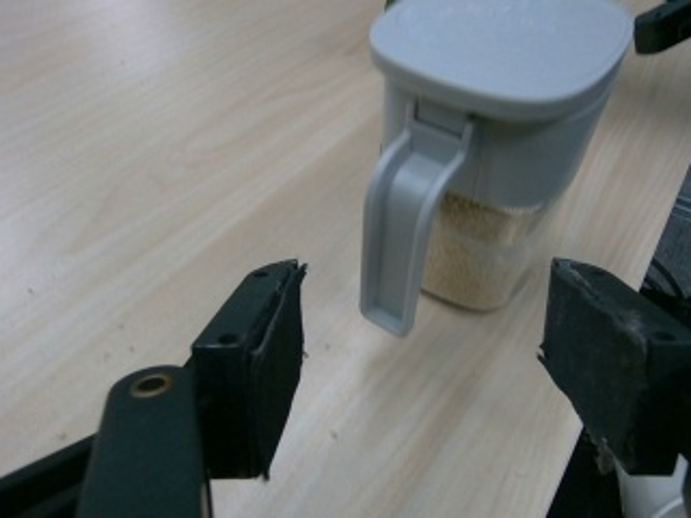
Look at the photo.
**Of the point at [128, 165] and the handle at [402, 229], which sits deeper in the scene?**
the point at [128, 165]

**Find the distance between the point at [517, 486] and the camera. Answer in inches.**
roughly 6.6 in

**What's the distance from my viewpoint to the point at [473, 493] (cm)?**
roughly 16.6 cm

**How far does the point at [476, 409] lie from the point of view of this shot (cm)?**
roughly 18.6 cm

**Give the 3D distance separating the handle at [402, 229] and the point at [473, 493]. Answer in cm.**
roughly 10.0 cm

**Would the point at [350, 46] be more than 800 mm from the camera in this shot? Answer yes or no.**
no

